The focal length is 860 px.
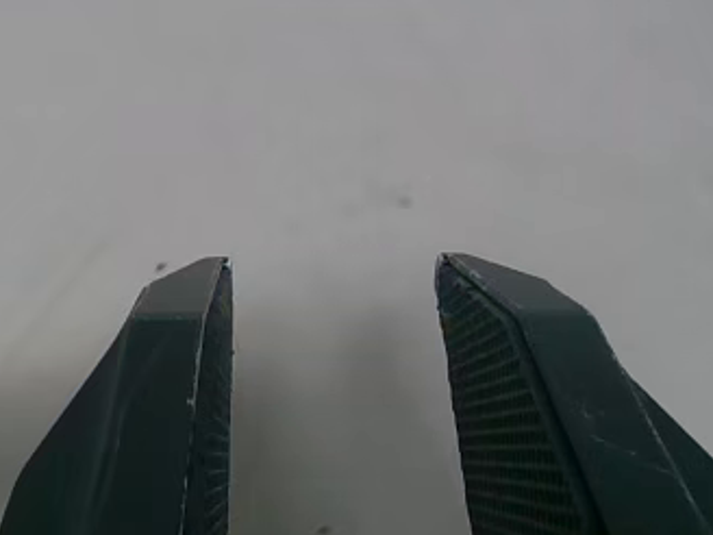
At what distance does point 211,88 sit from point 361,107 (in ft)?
0.105

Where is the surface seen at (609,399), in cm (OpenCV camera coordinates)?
(2.1, 1.1, 7.4)

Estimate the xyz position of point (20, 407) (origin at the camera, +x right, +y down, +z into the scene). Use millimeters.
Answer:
(-48, 20, 120)

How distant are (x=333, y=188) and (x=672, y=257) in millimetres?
55

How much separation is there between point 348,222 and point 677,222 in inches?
2.01

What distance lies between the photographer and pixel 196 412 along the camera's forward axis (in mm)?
73

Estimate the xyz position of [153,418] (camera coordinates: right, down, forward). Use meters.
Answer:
(-0.017, 0.013, 0.071)

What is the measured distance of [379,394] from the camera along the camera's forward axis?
112 millimetres

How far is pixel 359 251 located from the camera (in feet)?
0.450

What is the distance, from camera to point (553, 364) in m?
0.076

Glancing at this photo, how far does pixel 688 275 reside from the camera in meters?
0.132

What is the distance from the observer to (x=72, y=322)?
13.1 centimetres

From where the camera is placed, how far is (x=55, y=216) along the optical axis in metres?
0.148

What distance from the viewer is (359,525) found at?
0.320 feet

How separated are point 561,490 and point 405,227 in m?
0.077

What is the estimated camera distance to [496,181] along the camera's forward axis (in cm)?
14.8
